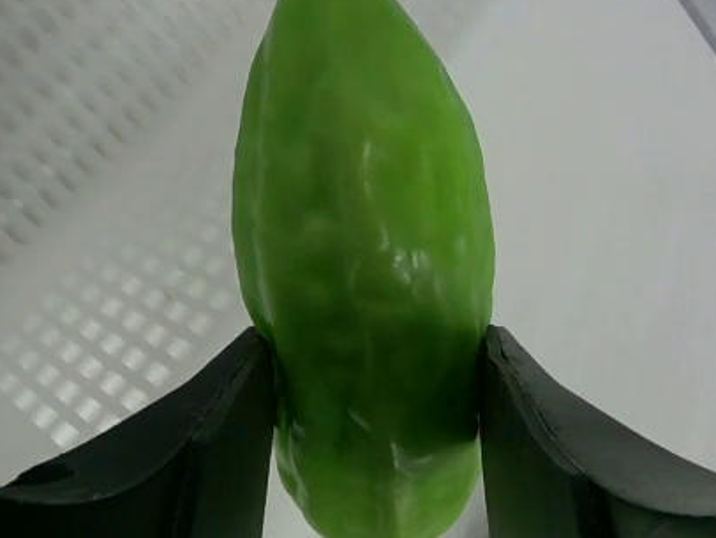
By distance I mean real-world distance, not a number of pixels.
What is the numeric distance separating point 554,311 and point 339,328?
0.407 m

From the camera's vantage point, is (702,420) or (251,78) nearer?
(251,78)

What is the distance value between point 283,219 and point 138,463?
2.07 inches

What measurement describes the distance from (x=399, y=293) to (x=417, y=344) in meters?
0.011

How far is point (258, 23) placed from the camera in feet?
1.029

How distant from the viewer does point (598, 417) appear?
9.4cm

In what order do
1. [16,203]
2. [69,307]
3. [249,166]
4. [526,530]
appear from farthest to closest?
[69,307] > [16,203] > [249,166] > [526,530]

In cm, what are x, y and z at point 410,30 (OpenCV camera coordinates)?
(0.9, -4.1, 11.9)

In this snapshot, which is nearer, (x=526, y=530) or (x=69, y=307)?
(x=526, y=530)

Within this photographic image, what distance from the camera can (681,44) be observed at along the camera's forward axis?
1.875 feet

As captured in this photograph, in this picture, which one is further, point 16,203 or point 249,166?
point 16,203

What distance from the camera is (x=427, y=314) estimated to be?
12.2cm

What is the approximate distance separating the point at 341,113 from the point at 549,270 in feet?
1.329

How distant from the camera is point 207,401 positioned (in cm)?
10.1

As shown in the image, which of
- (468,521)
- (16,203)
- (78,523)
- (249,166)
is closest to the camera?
(78,523)

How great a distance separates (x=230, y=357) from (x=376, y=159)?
0.044m

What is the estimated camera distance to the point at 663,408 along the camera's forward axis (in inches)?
25.07

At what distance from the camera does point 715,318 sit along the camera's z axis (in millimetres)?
684

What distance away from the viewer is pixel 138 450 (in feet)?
0.273

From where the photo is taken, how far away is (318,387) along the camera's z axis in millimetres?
127

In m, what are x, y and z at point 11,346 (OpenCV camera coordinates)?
(-0.136, 0.030, 0.272)

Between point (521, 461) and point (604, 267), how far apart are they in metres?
0.472

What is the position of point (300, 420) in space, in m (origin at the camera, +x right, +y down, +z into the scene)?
(-0.011, 0.029, 0.132)
